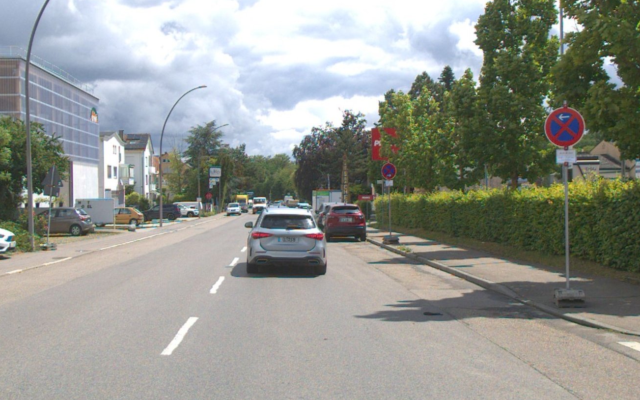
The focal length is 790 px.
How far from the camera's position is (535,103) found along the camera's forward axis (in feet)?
77.2

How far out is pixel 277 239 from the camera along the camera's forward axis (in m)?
16.8

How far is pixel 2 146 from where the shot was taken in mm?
39242

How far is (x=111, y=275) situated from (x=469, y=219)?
14.6m

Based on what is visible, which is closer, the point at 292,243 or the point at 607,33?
the point at 607,33

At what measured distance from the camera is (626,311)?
37.1 feet

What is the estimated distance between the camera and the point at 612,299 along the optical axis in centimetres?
1264

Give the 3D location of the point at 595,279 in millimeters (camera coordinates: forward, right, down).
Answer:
(15096, 5175, 1435)

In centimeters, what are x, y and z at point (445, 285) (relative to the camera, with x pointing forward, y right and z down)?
(1569, 246, 161)

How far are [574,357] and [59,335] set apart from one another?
5868mm

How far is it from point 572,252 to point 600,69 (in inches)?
203

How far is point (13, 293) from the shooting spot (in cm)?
1502

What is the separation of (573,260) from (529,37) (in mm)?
8119

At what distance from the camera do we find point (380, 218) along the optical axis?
172 feet

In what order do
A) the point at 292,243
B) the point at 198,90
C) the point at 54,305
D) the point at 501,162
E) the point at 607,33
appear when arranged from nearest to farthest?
the point at 54,305 → the point at 607,33 → the point at 292,243 → the point at 501,162 → the point at 198,90

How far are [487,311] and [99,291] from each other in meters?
7.24

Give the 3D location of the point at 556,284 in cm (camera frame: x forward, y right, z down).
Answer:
(1461, 431, 147)

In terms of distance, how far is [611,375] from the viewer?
7388 mm

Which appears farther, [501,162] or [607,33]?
[501,162]

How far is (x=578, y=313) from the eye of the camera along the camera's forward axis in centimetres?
1130

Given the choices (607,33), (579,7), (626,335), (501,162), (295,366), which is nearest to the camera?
(295,366)

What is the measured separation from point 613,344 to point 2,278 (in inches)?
567

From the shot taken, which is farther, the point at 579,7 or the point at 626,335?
the point at 579,7
